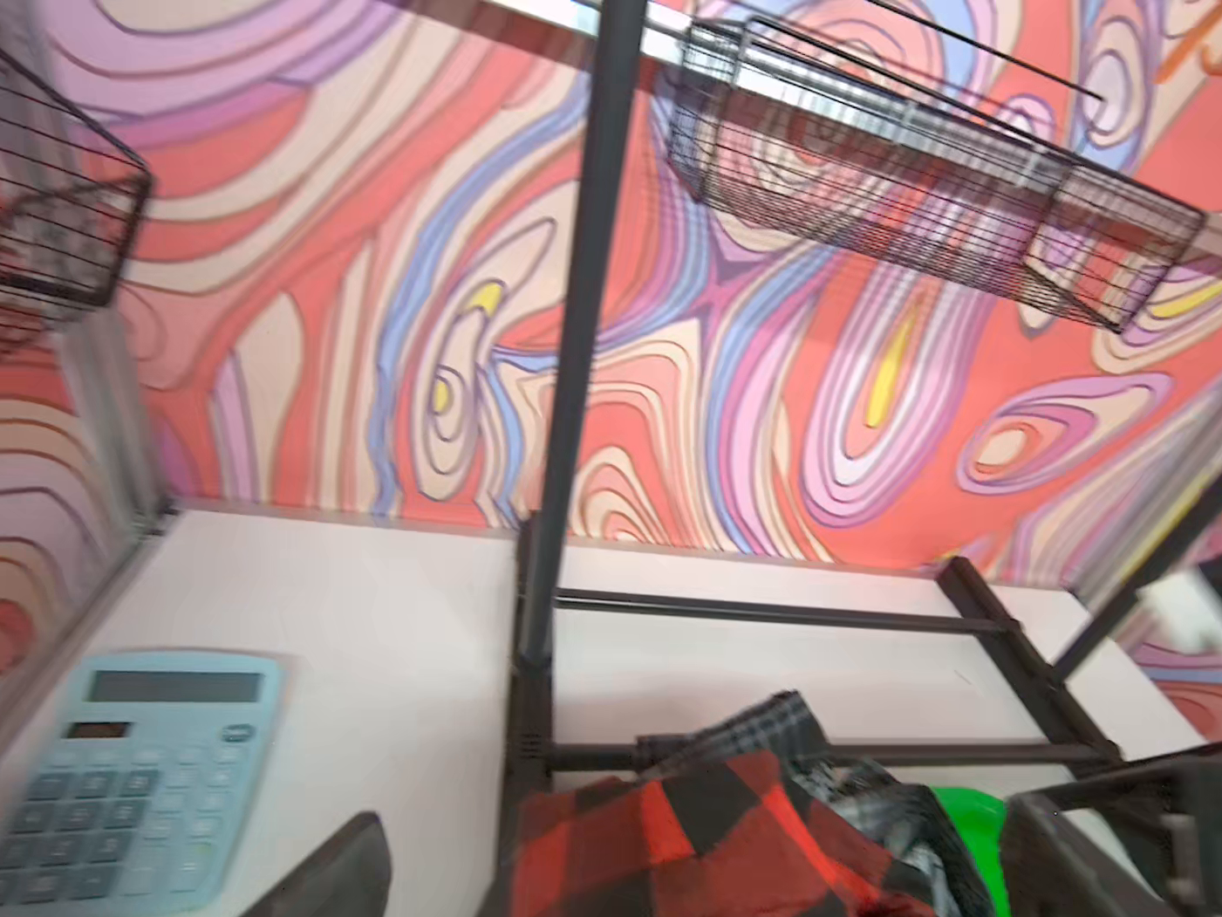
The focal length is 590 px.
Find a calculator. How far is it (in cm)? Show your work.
Location: (119, 834)
Edges: (42, 754), (232, 849)
Span in the image = sqrt((232 - 42)^2 + (849 - 754)^2) = 212 px
Real span ≈ 12.9 cm
Depth = focal length * real span / span in the image = 590 * 12.9 / 212 = 35.9 cm
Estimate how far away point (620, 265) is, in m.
0.553
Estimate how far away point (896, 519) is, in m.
0.783
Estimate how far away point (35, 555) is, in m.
0.453
